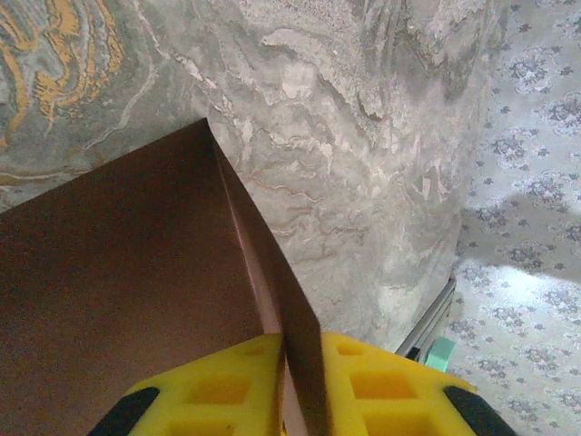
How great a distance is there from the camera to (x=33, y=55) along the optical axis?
0.258 feet

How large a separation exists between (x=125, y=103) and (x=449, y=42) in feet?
0.964

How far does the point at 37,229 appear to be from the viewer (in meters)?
0.086

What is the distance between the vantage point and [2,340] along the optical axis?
0.087 m

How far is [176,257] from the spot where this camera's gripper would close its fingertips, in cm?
5.4

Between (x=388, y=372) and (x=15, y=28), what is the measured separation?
0.106 m

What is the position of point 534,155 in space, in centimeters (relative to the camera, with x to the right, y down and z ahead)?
(36.9, -9.7, 54.3)

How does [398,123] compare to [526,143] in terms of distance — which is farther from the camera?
[526,143]

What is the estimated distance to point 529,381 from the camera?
0.631 metres

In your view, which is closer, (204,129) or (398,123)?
(204,129)

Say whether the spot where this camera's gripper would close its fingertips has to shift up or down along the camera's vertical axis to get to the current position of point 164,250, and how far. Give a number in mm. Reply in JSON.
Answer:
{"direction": "up", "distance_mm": 25}

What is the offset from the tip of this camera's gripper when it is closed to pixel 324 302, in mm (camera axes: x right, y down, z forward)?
(18, 19, 137)

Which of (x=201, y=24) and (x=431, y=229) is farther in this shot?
(x=431, y=229)

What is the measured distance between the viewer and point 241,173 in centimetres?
14.1

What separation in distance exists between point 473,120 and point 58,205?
18.41 inches

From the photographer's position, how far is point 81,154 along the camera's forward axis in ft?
0.301

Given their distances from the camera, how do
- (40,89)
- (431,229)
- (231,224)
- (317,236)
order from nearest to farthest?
(40,89), (231,224), (317,236), (431,229)

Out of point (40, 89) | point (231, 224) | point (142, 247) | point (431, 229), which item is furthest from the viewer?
point (431, 229)

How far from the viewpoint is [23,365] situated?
91 millimetres

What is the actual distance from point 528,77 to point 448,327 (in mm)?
462

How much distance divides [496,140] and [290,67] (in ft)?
1.765

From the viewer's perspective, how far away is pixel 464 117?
0.404 m

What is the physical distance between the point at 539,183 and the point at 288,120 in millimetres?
549

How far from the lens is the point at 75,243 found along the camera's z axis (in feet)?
0.309

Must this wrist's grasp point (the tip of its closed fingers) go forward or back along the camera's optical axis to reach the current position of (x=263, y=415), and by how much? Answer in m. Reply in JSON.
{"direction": "back", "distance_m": 0.036}

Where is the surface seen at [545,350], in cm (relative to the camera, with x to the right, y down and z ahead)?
(42.9, 22.5, 60.3)

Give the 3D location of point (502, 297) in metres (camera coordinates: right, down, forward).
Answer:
(0.367, 0.139, 0.624)
